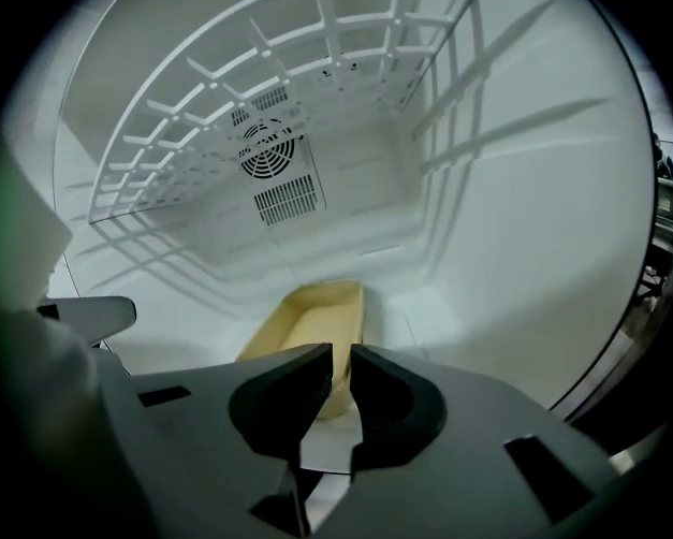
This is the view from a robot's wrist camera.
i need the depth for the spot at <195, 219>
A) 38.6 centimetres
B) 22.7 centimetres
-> B) 22.7 centimetres
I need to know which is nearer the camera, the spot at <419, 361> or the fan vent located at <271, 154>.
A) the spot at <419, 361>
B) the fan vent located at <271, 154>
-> A) the spot at <419, 361>
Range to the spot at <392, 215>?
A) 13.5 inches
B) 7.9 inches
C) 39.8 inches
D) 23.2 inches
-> B) 7.9 inches
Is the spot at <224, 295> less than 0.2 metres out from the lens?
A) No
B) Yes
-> A) No
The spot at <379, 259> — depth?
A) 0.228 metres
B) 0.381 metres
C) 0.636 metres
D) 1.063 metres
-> A) 0.228 metres
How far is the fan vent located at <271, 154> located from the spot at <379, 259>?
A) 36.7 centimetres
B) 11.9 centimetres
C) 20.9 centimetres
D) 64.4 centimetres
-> C) 20.9 centimetres
